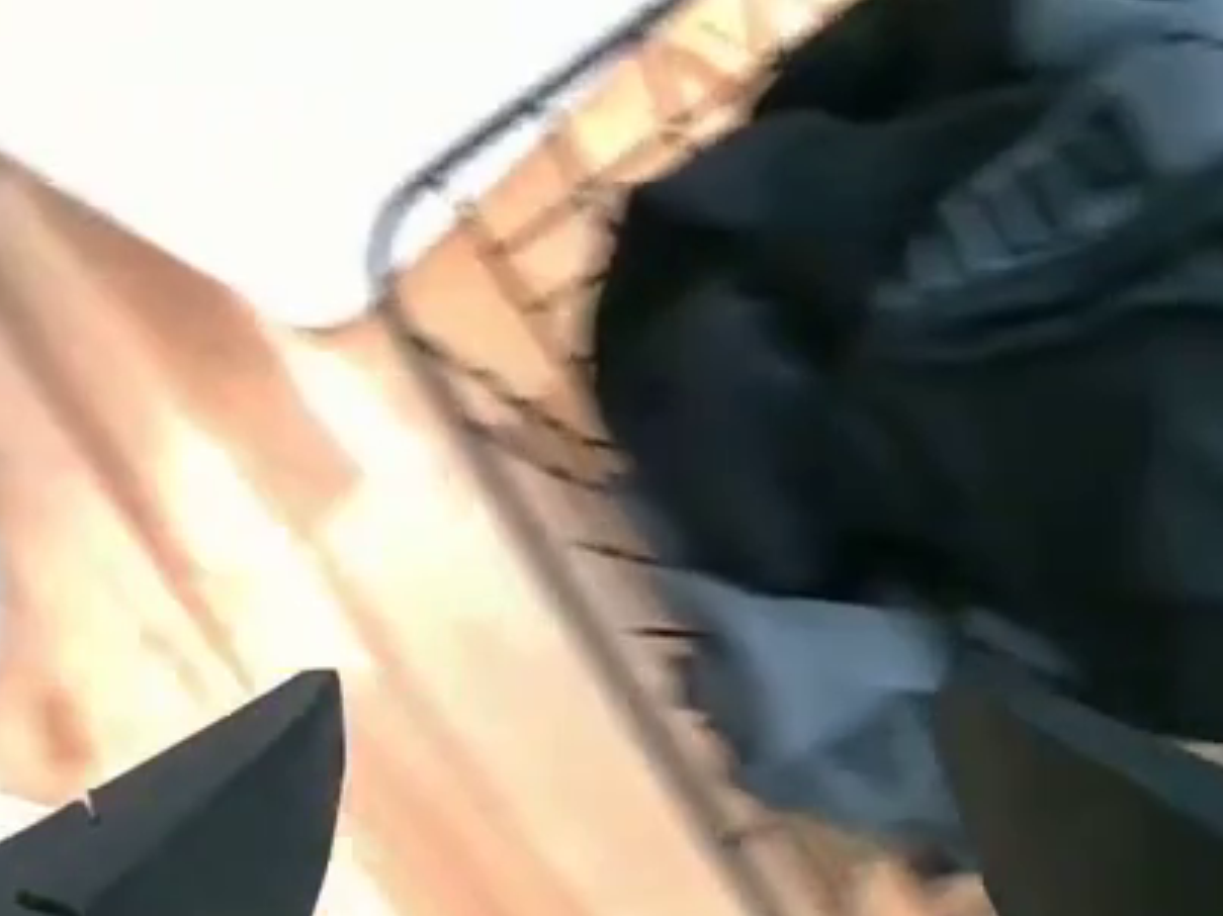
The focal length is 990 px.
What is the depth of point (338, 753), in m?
0.105
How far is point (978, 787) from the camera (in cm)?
9.7
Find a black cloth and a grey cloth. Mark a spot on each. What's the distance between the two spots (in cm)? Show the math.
Black cloth: at (1157, 447), depth ≈ 16.8 cm
Grey cloth: at (811, 671), depth ≈ 19.7 cm
Difference across the image ≈ 6.7 cm
Depth difference = 19.7 − 16.8 = 2.9 cm
Total distance = √(difference across the image² + depth difference²) = √(6.7² + 2.9²) = 7.3 cm
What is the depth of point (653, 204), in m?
0.243
